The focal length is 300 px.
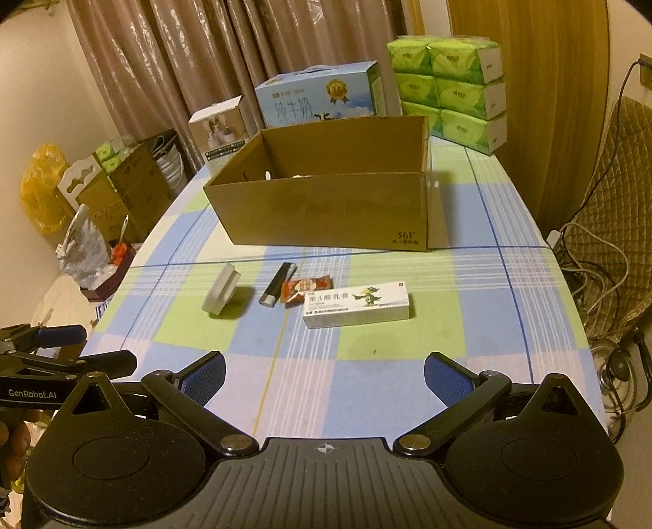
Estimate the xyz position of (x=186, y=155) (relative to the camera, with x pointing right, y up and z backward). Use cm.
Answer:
(-85.2, 77.0, -160.1)

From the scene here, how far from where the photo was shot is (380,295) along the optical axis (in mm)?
360

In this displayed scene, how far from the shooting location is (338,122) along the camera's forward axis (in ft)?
1.66

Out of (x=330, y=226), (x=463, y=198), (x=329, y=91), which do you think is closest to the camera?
(x=330, y=226)

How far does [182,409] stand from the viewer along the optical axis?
67 millimetres

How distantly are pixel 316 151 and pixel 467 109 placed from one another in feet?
1.12

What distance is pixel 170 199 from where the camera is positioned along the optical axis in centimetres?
148.0

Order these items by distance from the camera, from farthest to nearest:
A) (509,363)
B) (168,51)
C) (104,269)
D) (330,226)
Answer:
(168,51)
(104,269)
(330,226)
(509,363)

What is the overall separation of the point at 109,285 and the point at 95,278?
0.331 ft

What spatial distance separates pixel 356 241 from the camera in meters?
0.45

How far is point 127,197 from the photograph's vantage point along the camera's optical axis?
3.616 feet

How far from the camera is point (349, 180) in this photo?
36.2 centimetres

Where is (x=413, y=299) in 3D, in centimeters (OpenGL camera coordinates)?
(10.9, -2.2, -37.5)

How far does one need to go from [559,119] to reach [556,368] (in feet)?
2.46

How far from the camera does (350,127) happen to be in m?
0.51

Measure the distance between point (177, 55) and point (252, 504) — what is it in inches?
73.34

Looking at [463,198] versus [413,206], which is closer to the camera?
[413,206]

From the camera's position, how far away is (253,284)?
0.46 metres

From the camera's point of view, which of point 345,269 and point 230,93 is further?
point 230,93

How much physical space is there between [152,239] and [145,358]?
1.126 feet

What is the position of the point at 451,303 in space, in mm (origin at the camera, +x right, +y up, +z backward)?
(156, -27, -358)

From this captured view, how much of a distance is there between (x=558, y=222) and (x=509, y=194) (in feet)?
1.99

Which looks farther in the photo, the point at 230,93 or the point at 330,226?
the point at 230,93
